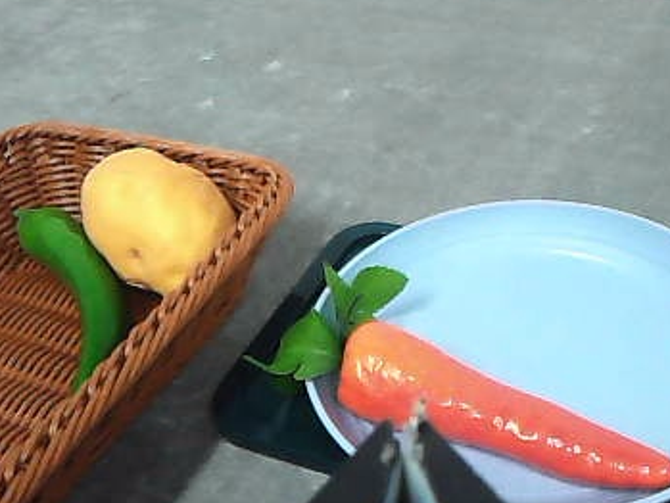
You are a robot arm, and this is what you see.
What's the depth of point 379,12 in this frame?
73.5 centimeters
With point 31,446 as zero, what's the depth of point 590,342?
7.2 centimeters
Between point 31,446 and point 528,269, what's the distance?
24.0 centimeters
